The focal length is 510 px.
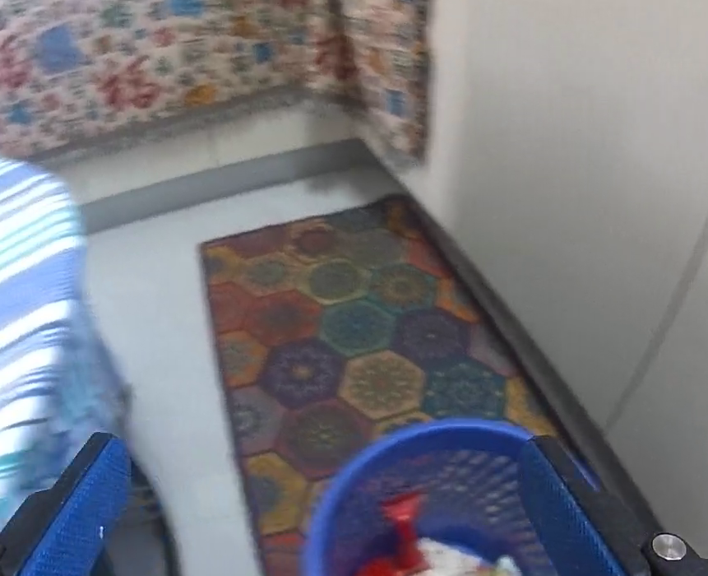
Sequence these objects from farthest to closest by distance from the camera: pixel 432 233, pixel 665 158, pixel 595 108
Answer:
pixel 432 233
pixel 595 108
pixel 665 158

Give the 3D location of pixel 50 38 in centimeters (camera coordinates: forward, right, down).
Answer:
(72.9, -55.0, -46.9)

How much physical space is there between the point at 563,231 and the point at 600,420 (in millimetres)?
235

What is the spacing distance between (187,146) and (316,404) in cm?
62.8

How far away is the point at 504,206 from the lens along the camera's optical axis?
0.666 meters

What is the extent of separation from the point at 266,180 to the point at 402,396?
0.644 m

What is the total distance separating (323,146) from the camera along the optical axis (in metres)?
1.137

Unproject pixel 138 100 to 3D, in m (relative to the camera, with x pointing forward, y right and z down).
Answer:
(0.884, -0.418, -0.373)

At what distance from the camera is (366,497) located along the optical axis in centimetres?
42.4

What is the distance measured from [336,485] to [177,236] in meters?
0.816

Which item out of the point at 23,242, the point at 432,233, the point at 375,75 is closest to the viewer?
the point at 23,242

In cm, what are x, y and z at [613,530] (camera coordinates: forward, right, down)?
(7.1, 4.5, 4.1)

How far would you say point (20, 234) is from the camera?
0.323 meters

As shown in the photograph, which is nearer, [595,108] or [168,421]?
[595,108]

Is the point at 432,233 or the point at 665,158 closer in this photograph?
the point at 665,158

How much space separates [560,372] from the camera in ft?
2.047

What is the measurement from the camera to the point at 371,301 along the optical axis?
893 millimetres

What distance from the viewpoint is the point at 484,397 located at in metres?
0.736

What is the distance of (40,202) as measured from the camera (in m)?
0.358

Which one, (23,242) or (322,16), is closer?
(23,242)

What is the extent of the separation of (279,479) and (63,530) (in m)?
0.614

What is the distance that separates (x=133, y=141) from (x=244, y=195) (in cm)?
30.7

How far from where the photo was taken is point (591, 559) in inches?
2.76
